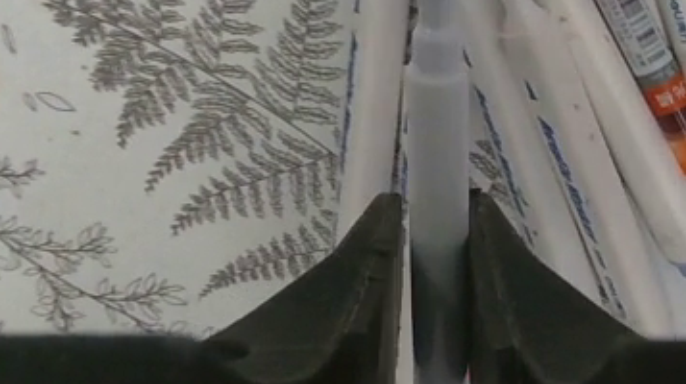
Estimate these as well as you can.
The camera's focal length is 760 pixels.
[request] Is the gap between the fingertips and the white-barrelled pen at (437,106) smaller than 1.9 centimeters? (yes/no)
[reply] No
